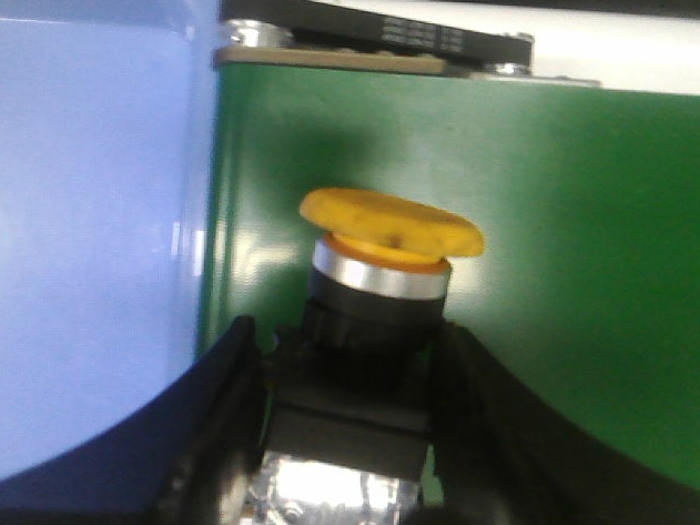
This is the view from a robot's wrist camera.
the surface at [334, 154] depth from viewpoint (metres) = 0.187
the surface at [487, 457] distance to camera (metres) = 0.088
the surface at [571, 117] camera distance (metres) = 0.187
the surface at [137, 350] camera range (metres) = 0.257
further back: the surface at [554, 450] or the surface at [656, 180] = surface at [656, 180]
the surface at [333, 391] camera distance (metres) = 0.110
